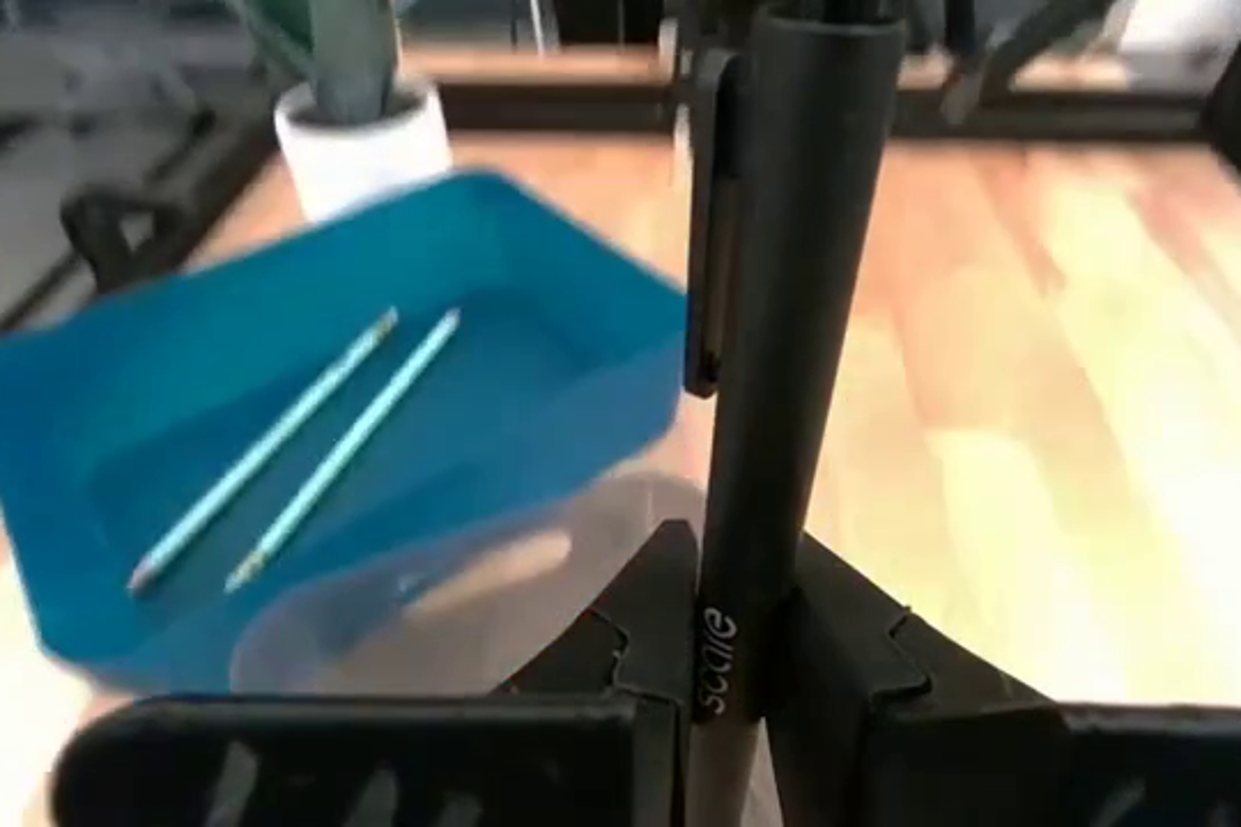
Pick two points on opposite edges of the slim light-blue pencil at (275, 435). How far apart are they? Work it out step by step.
Actual size ~ 18.4 cm
Endpoints: (130, 588), (395, 311)
Size in the image = sqrt((395 - 130)**2 + (588 - 311)**2) = 383 px
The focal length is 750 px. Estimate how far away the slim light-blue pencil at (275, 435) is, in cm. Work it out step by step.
Depth = focal length * actual size / size in the image = 750 * 18.4 / 383 = 36.0 cm
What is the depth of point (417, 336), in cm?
40.8
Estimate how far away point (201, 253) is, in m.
0.468
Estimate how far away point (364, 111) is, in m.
0.435
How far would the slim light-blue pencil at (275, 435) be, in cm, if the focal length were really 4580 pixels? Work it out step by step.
Depth = focal length * actual size / size in the image = 4580 * 18.4 / 383 = 220.0 cm
